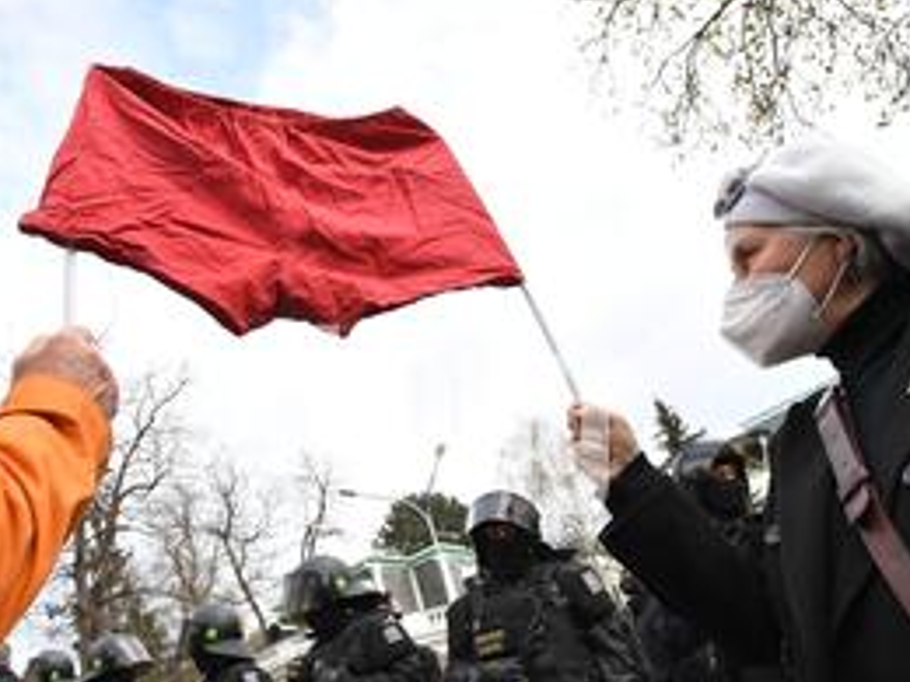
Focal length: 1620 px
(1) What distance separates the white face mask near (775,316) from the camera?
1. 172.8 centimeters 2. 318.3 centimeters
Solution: 1.
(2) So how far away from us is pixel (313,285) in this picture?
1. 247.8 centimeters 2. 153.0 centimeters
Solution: 1.
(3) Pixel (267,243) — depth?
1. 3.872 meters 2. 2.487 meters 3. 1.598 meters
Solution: 2.
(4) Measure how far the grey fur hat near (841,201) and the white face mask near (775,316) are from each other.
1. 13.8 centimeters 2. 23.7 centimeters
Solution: 1.
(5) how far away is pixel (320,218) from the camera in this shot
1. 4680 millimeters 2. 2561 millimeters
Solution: 2.
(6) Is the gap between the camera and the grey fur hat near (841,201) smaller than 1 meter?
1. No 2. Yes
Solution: 1.
